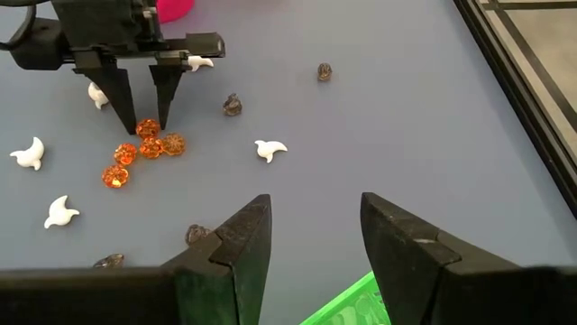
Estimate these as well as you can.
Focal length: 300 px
in this photo, which way does the dark bead at (x=111, y=261) have to slide to end up at the green tray at (x=367, y=311): right or left? right
What horizontal direction, left or right, takes the orange translucent pumpkin bead at (x=173, y=143) to the green tray at (x=367, y=311) in this picture? right
Which way, up or down in the image, would the orange translucent pumpkin bead at (x=173, y=143) have to slide to end up at the green tray at (x=367, y=311)? down
Which vertical direction in the frame moves the gripper away from the dark bead at (x=111, y=261)? up
